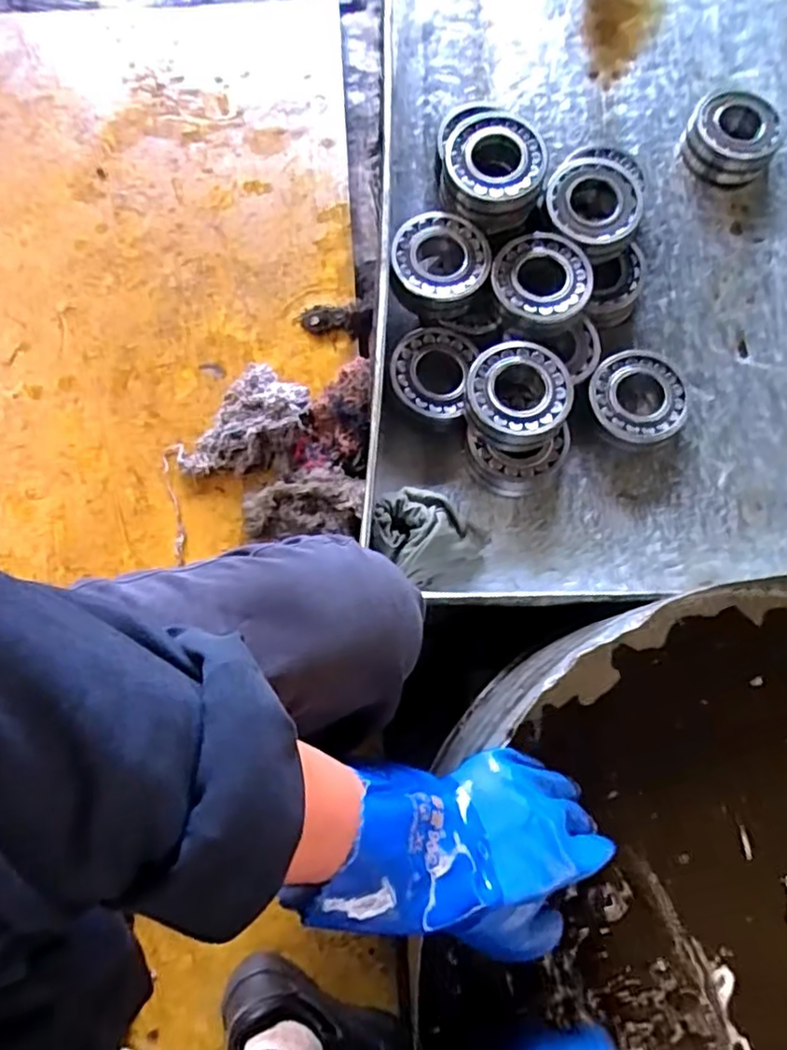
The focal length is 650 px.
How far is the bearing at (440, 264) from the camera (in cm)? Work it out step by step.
Endpoints: (440, 210), (440, 318)
Real size ≈ 12.1 cm
Size in pixels = 318 - 210 = 108 px
Distance from the camera = focal length · real size / size in pixels = 650 · 12.1 / 108 = 72.8 cm
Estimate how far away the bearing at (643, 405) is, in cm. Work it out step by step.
Endpoints: (588, 399), (687, 399)
Real size ≈ 11.4 cm
Size in pixels = 687 - 588 = 99 px
Distance from the camera = focal length · real size / size in pixels = 650 · 11.4 / 99 = 74.8 cm
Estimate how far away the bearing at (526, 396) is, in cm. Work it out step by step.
Endpoints: (519, 341), (519, 451)
Real size ≈ 12.1 cm
Size in pixels = 451 - 341 = 110 px
Distance from the camera = focal length · real size / size in pixels = 650 · 12.1 / 110 = 71.5 cm
